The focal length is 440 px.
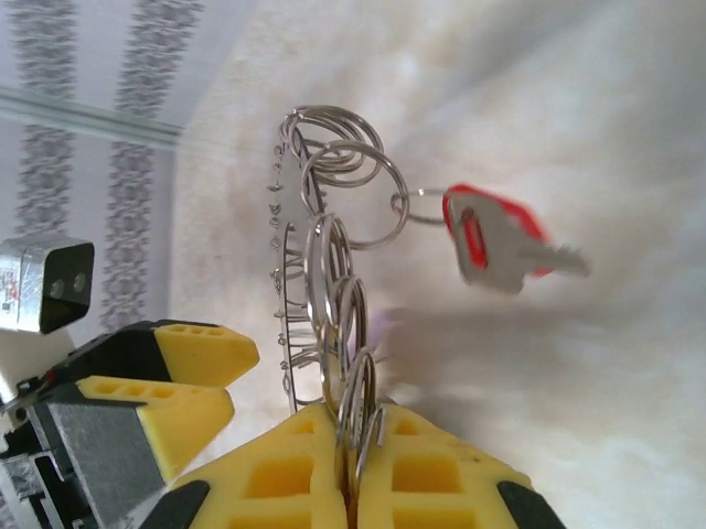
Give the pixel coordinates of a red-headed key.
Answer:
[496,244]

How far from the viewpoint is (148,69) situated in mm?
663

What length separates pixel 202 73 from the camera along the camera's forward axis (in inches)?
25.69

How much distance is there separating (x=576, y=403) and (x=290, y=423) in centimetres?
11.4

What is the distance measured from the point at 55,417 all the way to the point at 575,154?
8.74 inches

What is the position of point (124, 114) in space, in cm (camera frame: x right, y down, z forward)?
(-42.5, -28.8, 79.8)

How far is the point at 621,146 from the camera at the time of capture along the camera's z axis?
14.3 cm

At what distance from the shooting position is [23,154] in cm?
73.6

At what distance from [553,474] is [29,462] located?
8.22 inches

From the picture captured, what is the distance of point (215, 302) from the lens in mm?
530

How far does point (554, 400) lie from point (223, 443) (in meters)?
0.407

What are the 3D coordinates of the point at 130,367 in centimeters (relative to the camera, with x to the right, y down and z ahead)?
(-13.2, 5.9, 25.6)

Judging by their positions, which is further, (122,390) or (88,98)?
(88,98)

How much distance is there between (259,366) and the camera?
39.6 cm

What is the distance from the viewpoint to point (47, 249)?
0.649 ft

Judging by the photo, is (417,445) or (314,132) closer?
(417,445)

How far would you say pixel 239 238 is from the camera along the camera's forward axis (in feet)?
1.523

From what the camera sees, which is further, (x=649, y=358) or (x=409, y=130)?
(x=409, y=130)
